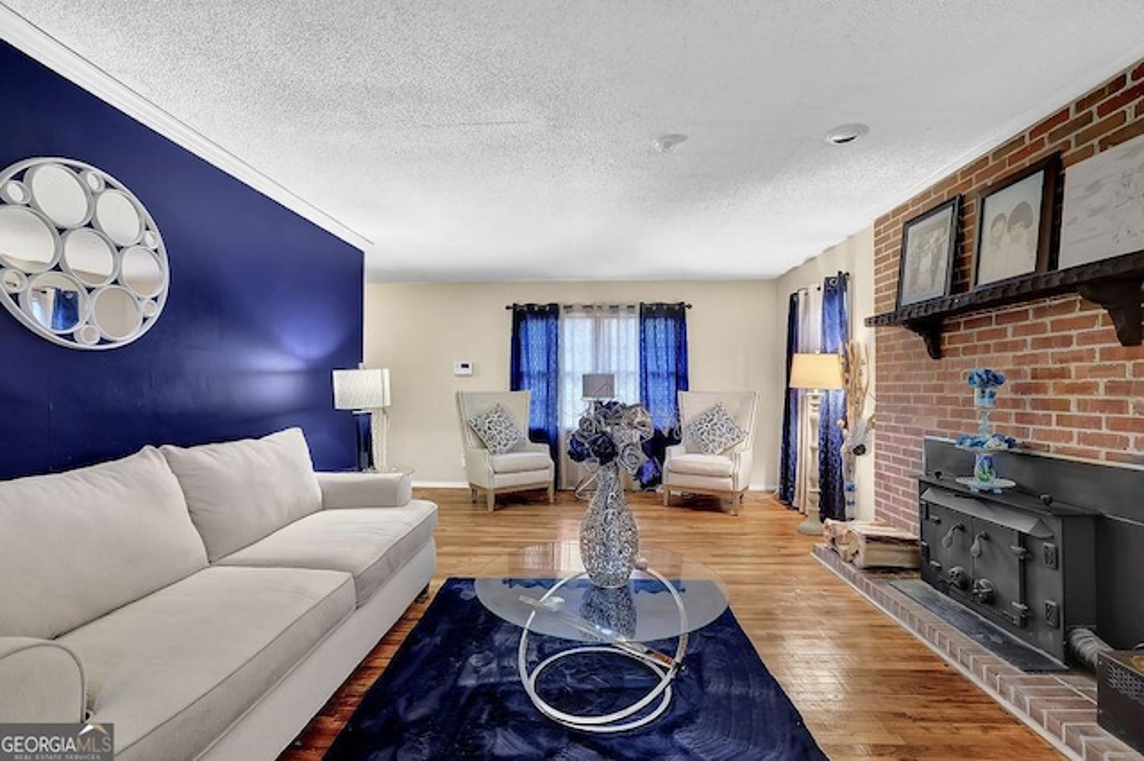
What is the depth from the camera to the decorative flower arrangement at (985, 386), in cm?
233.8
